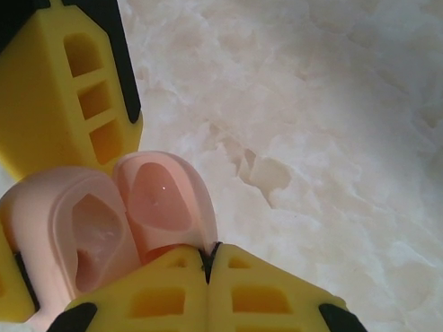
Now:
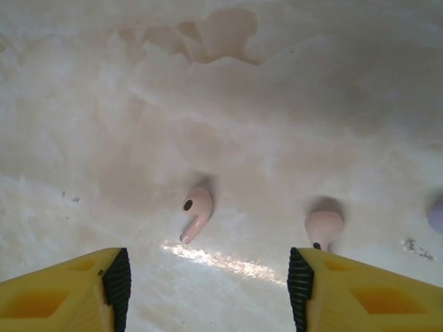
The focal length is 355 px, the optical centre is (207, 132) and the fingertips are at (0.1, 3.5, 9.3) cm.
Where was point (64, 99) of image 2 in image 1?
[152, 135]
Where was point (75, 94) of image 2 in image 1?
[159, 137]
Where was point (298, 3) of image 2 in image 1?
[318, 193]
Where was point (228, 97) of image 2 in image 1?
[242, 211]
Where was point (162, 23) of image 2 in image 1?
[238, 140]
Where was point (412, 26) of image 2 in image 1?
[370, 258]
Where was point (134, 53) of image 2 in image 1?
[209, 143]
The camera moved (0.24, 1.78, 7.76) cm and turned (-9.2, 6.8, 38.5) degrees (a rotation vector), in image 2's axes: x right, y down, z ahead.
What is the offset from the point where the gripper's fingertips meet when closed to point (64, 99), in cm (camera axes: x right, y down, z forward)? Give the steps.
Same point in image 1: (152, 135)
Lens distortion: small
With the camera's turn undone = (152, 135) rotated by (9.2, -6.8, -38.5) degrees = (106, 130)
Parallax in x = 106 - 64 = 42 px
Pixels from centre = 106 - 207 = -101 px
Depth = (focal length · move right - pixels from centre · move ahead) / parallax = (355 · 0.24 - (-101) · 7.76) / 42 = (85.2 - (-783.76)) / 42 = 868.96 / 42 = 20.7 cm
Right of the camera = (x - centre x) · depth / focal length = (64 - 207) · 20.7 / 355 = -8.3 cm
Down from the camera = (y - centre y) · depth / focal length = (99 - 132) · 20.7 / 355 = -1.9 cm
From the fingertips = (right, down, depth) - fingertips = (-8.3, -1.9, 20.7) - (0.1, 3.5, 9.3) = (-8.4, -5.4, 11.4) cm
If I closed now, would that point be between the fingertips? no
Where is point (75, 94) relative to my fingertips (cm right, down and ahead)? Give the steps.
Same point in image 1: (159, 137)
Lens distortion: small
With the camera's turn undone = (159, 137) rotated by (9.2, -6.8, -38.5) degrees = (113, 127)
Parallax in x = 113 - 75 = 38 px
Pixels from centre = 113 - 207 = -94 px
Depth = (focal length · move right - pixels from centre · move ahead) / parallax = (355 · 0.24 - (-94) · 7.76) / 38 = (85.2 - (-729.44)) / 38 = 814.64 / 38 = 21.4 cm
Right of the camera = (x - centre x) · depth / focal length = (75 - 207) · 21.4 / 355 = -8.0 cm
Down from the camera = (y - centre y) · depth / focal length = (94 - 132) · 21.4 / 355 = -2.3 cm
From the fingertips = (right, down, depth) - fingertips = (-8.0, -2.3, 21.4) - (0.1, 3.5, 9.3) = (-8.1, -5.8, 12.1) cm
If I closed now, would that point be between the fingertips? no
